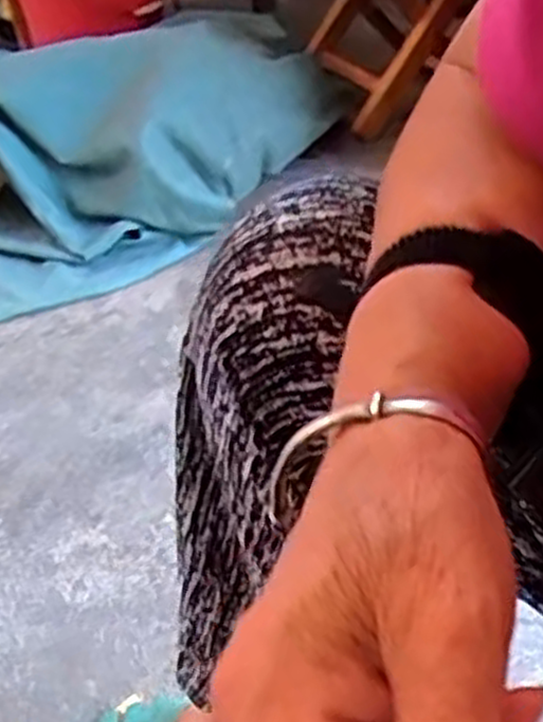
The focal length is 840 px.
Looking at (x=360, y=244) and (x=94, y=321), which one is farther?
(x=94, y=321)

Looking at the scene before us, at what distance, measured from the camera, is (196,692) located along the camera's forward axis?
20.97 inches

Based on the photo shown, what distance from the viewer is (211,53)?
1397 millimetres

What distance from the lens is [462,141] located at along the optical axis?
0.302 metres

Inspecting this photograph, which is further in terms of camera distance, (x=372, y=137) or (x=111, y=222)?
(x=372, y=137)

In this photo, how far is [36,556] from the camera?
80.2 centimetres

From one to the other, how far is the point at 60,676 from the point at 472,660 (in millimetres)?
617

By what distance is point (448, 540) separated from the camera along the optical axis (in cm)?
17.1

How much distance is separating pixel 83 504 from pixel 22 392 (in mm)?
222

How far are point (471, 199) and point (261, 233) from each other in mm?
96

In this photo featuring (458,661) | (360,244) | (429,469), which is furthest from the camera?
(360,244)

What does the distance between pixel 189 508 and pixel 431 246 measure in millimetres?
231

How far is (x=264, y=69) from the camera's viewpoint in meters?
1.479

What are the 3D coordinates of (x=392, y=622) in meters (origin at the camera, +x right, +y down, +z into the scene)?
(0.024, 0.052, 0.163)

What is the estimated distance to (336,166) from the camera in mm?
1492

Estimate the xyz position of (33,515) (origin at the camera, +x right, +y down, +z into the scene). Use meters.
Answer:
(-0.240, 0.157, 0.846)

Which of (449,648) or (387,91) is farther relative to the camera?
(387,91)

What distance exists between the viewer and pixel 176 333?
110.3 cm

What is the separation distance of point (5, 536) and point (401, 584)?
0.730 meters

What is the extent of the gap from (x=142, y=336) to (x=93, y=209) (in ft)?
0.916

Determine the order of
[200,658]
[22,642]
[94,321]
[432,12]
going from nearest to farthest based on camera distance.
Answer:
[200,658] < [22,642] < [94,321] < [432,12]

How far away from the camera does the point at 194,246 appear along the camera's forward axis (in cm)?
127.5

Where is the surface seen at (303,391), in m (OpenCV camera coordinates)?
(0.013, 0.013, 0.344)
